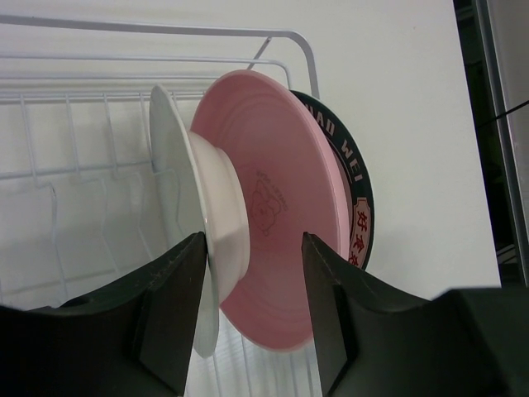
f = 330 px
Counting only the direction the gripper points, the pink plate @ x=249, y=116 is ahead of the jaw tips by 11.6cm.
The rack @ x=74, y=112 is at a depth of 28.5cm.
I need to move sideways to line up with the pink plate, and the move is 0.6cm to the left.
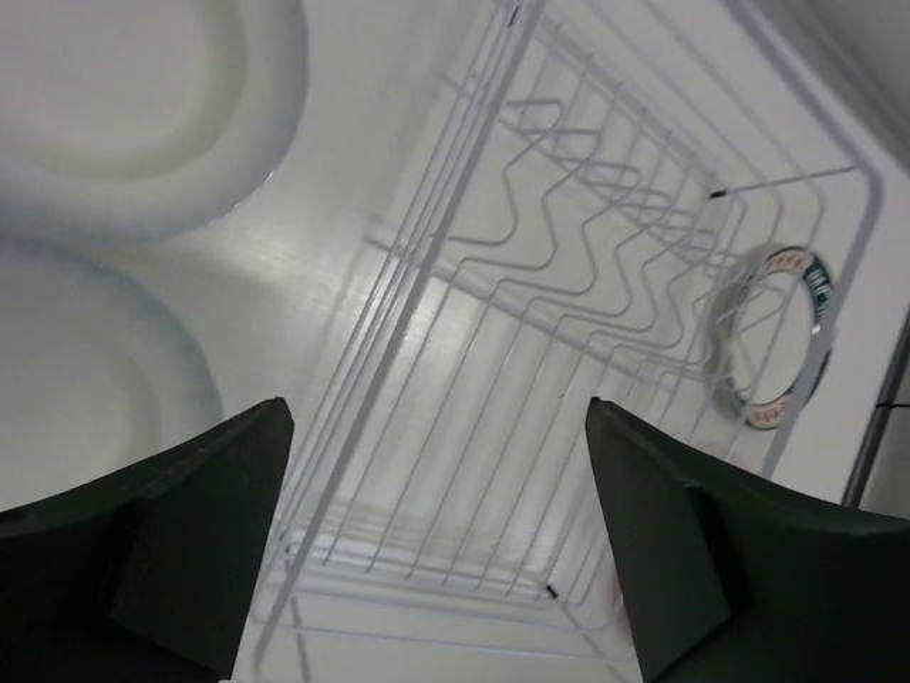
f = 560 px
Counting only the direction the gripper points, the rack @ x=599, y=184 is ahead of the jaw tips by 26.4cm.
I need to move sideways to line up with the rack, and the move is 11.0cm to the right.
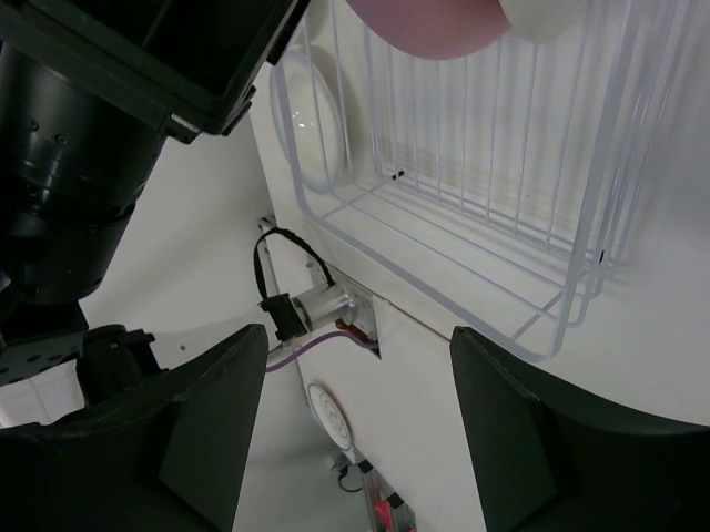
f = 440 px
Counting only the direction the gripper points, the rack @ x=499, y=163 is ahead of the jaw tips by 23.0cm.
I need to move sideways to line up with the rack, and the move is 12.1cm to the right.
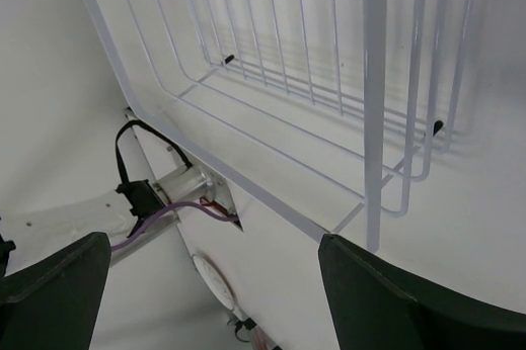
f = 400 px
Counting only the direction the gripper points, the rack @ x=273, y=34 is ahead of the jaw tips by 25.4cm.
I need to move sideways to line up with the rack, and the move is 5.5cm to the right.
